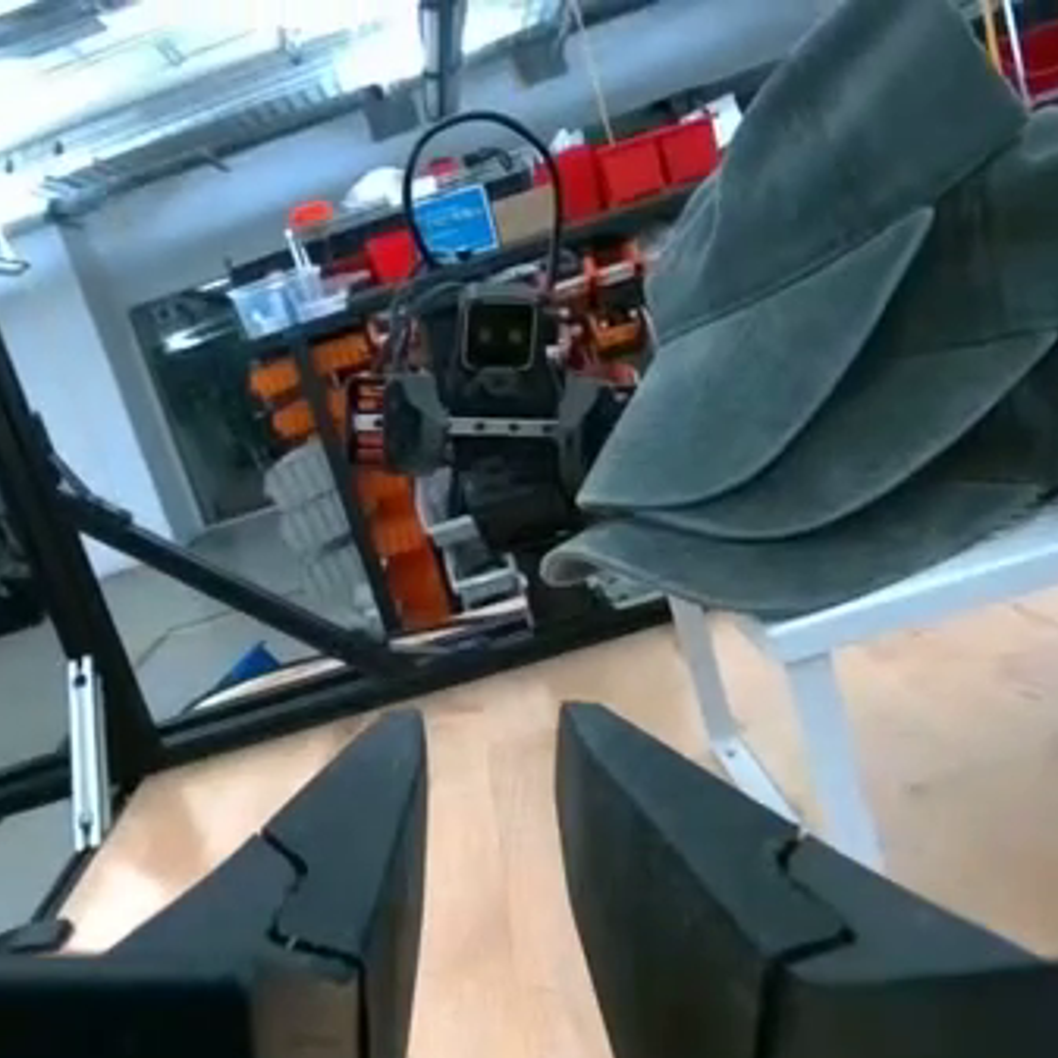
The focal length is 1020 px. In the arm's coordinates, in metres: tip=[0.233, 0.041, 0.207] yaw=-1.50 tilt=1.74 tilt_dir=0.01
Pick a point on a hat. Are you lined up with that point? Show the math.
Hat: at (890, 111)
Spot straight below the gripper: below the picture
Gap right in the picture: about 0.184 m
Gap up in the picture: about 0.242 m
Picture right, in the arm's axes = (cos(yaw), sin(yaw)) = (cos(-1.50), sin(-1.50)) = (0.071, -0.997)
Picture up, in the arm's axes = (-sin(yaw), cos(yaw)) = (0.997, 0.071)
Move = gap right * picture right + gap up * picture up = 0.184 * (0.071, -0.997) + 0.242 * (0.997, 0.071) = (0.254, -0.166) m
Target = tip + move = (0.233, 0.041) + (0.254, -0.166) = (0.487, -0.125) m
Distance to move = sqrt(0.254^2 + (-0.166)^2) = 0.303 m
Lined up (within 0.02 m)? 0.303 >= 0.02, so no
